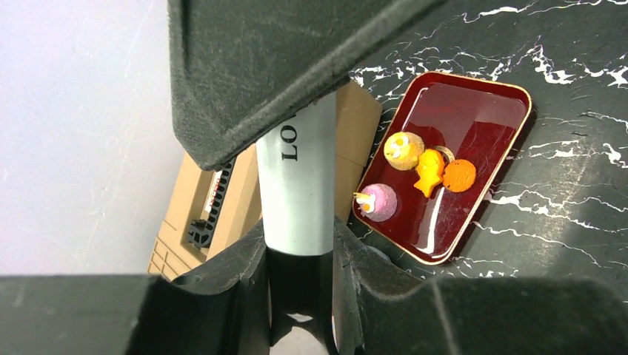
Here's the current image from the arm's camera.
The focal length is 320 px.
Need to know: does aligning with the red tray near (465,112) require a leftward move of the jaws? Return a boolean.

false

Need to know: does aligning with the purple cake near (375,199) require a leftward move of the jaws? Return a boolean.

false

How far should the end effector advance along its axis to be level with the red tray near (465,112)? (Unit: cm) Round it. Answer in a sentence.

The remaining forward travel before the fingers are even with the red tray near (465,112) is 26 centimetres.

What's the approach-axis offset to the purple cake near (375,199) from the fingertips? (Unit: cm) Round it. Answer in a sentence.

Along where the gripper points, the separation between its tips and the purple cake near (375,199) is 19 centimetres.

